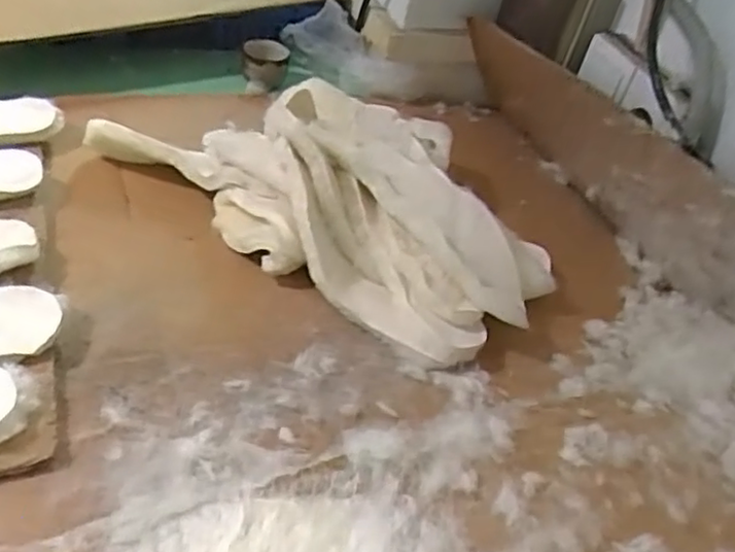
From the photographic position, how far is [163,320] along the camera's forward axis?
61.2 cm

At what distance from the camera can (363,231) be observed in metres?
0.671

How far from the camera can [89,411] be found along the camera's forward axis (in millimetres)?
532

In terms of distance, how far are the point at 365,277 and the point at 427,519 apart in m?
0.263

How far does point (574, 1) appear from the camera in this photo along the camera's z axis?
88.4cm

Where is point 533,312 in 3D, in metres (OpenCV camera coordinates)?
(0.172, 0.038, 0.735)

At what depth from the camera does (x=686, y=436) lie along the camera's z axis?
548 mm

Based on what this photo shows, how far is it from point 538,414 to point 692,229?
0.331 meters

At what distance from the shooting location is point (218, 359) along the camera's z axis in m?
0.586

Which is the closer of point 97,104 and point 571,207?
point 97,104

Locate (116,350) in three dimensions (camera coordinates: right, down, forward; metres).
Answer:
(-0.207, 0.062, 0.587)

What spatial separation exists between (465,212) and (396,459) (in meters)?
0.279

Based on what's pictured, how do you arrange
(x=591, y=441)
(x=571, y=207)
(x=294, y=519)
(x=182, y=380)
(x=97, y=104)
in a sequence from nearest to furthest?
1. (x=294, y=519)
2. (x=591, y=441)
3. (x=182, y=380)
4. (x=97, y=104)
5. (x=571, y=207)

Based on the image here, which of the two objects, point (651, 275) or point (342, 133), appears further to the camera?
point (651, 275)

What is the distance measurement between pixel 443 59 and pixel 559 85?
20.0 cm

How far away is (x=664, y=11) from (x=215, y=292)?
0.579m

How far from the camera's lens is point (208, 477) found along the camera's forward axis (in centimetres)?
50.2

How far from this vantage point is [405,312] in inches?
25.26

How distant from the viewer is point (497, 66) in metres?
0.956

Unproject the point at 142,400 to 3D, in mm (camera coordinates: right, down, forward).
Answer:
(-174, 96, 549)

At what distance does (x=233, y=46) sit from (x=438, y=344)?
599 millimetres

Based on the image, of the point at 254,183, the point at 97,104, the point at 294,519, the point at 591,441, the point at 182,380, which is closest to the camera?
the point at 294,519

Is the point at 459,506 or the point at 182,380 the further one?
the point at 182,380
